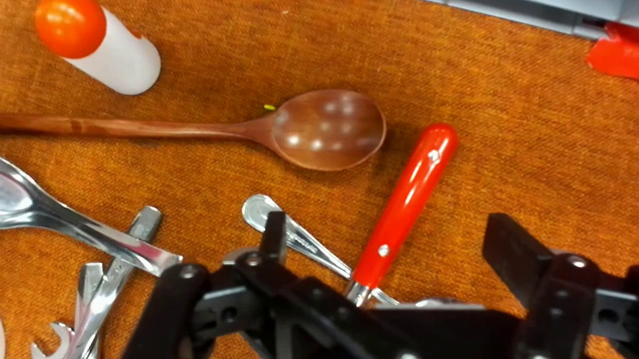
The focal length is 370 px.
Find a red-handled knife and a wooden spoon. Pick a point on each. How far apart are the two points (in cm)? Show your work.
Red-handled knife: at (404, 204), depth ≈ 16.8 cm
Wooden spoon: at (327, 130), depth ≈ 17.7 cm
Gap in the image plane ≈ 5.0 cm
Depth gap = 17.7 - 16.8 = 0.9 cm
Straight-line distance = √(gap in the image plane² + depth gap²) = √(5.0² + 0.9²) = 5.1 cm
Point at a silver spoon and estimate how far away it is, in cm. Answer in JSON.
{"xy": [315, 251], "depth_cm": 18.5}
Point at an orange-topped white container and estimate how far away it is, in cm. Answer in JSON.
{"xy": [112, 52], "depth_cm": 16.6}
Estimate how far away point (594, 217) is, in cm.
18.1
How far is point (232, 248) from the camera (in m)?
0.191
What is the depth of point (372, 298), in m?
0.181
